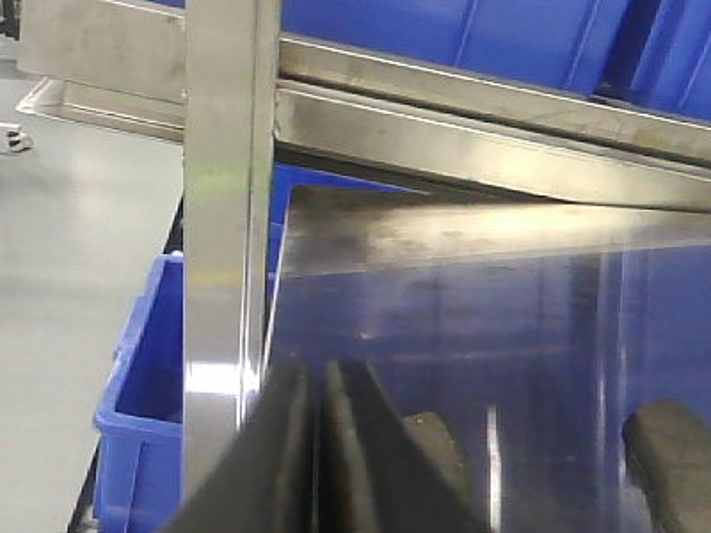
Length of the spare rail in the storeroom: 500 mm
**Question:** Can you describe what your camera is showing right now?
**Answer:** I see a shiny metal frame with an upright post and horizontal rails, with blue plastic bins above and below. A smooth, reflective metal surface fills much of the lower right, and a plain grey floor shows on the left. Some dark, blurry shapes are close to the camera at the bottom.

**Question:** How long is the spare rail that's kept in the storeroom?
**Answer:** The spare rail is 500 mm long.

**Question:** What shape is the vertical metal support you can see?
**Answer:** It is a long, straight, square-edged bar.

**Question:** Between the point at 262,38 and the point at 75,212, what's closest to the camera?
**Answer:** the point at 262,38

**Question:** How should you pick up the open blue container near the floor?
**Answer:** Grip its rim and keep it level.

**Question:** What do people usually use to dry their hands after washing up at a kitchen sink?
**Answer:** A tea towel or hand towel.

